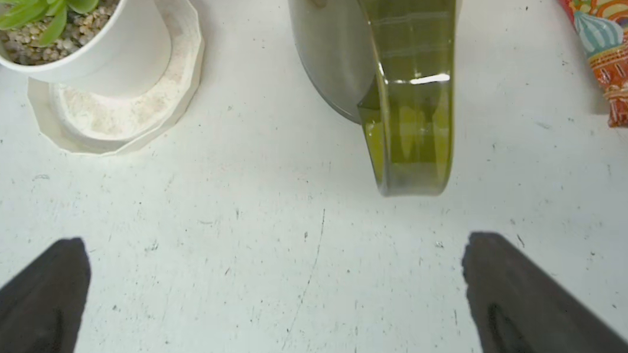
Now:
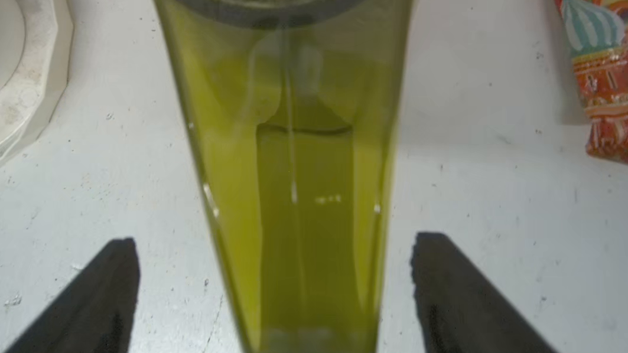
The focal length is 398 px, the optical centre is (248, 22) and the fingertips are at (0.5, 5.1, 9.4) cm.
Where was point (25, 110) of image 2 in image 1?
[169, 102]
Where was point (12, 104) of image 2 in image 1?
[159, 98]
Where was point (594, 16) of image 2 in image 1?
[599, 25]
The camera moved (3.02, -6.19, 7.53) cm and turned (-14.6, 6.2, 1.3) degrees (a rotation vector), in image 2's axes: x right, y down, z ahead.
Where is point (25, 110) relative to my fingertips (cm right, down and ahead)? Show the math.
Match in image 1: (169, 102)
Lens distortion: small
Corrected for the turn = (169, 102) rotated by (14.6, -6.2, -1.3) degrees = (126, 2)
Disparity in y = 2 - 110 = -108 px
Pixels from centre = 2 - 22 = -20 px
Depth = (focal length · move down - pixels from centre · move ahead) / disparity = (398 · (-6.19) - (-20) · 7.53) / (-108) = (-2463.62 - (-150.6)) / (-108) = -2313.02 / (-108) = 21.4 cm
Right of the camera ≈ -12.1 cm
Down from the camera ≈ 4.5 cm
From the fingertips = (right, down, depth) - fingertips = (-12.1, 4.5, 21.4) - (0.5, 5.1, 9.4) = (-12.6, -0.6, 12.0) cm
If I closed now, would that point be between the fingertips? no
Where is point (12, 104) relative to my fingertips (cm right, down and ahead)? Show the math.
Match in image 1: (159, 98)
Lens distortion: small
Corrected for the turn = (159, 98) rotated by (14.6, -6.2, -1.3) degrees = (115, -1)
Disparity in y = -1 - 104 = -105 px
Pixels from centre = -1 - 22 = -23 px
Depth = (focal length · move down - pixels from centre · move ahead) / disparity = (398 · (-6.19) - (-23) · 7.53) / (-105) = (-2463.62 - (-173.19)) / (-105) = -2290.43 / (-105) = 21.8 cm
Right of the camera ≈ -13.1 cm
Down from the camera ≈ 4.3 cm
From the fingertips = (right, down, depth) - fingertips = (-13.1, 4.3, 21.8) - (0.5, 5.1, 9.4) = (-13.6, -0.8, 12.4) cm
If I closed now, would that point be between the fingertips? no
